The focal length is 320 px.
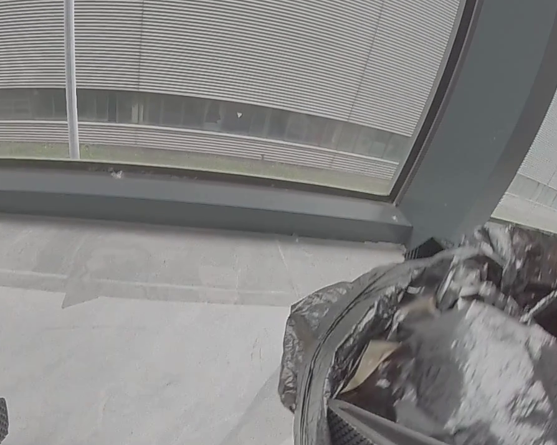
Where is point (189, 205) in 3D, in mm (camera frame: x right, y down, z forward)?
(-124, -25, 449)

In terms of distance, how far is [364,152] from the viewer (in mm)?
592

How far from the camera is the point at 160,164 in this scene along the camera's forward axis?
19.20 inches

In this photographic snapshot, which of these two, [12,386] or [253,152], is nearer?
[12,386]

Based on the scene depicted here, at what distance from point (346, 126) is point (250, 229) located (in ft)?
0.773

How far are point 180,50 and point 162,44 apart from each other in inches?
1.07

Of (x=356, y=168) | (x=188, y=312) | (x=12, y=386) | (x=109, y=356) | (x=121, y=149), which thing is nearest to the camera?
(x=12, y=386)

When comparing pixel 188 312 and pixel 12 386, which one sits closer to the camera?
pixel 12 386

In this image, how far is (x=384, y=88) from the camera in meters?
0.532

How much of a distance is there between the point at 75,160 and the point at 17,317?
0.275 metres

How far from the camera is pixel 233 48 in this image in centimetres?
42.9

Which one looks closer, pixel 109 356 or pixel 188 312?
pixel 109 356

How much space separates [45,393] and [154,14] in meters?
0.466

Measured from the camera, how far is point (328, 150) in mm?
569

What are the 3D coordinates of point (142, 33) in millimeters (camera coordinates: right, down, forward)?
(-162, -260, 375)

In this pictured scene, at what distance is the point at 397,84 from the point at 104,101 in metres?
0.462

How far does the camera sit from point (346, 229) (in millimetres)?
561

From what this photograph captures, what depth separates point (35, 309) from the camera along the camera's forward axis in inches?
10.60

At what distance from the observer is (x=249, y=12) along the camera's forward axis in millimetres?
408

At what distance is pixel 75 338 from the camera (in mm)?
265

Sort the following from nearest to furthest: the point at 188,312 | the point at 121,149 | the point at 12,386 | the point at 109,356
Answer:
1. the point at 12,386
2. the point at 109,356
3. the point at 188,312
4. the point at 121,149

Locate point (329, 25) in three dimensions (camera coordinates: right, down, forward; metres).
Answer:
(0.091, -0.282, 0.451)

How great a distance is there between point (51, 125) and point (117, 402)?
15.97 inches
